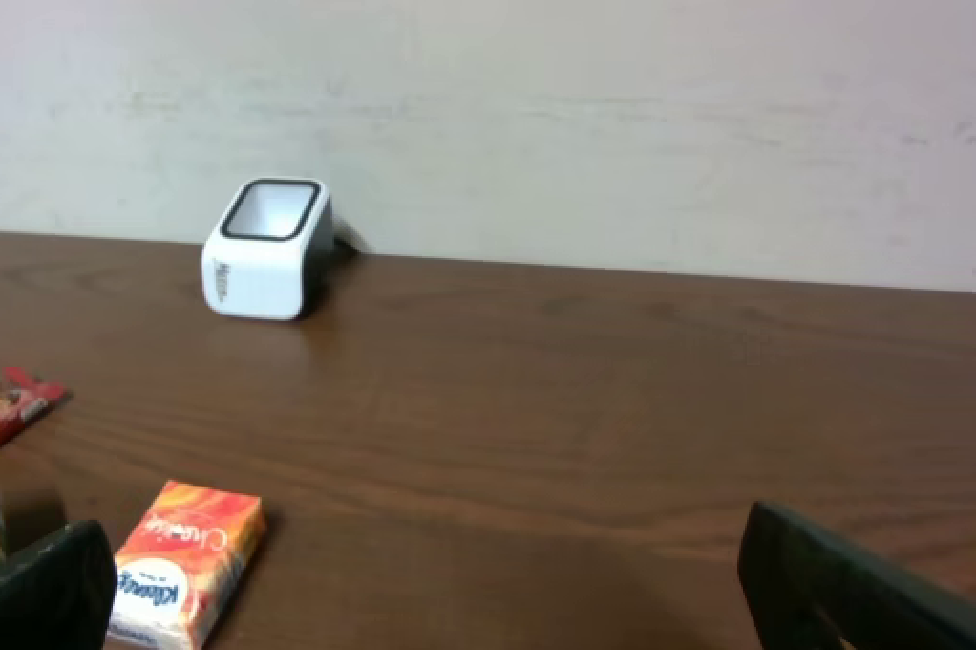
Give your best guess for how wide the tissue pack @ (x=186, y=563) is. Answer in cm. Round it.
5 centimetres
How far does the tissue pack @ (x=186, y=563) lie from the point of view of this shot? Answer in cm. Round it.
Roughly 27 centimetres.
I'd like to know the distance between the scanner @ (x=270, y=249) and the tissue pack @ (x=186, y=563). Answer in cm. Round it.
Somewhere around 28 centimetres.
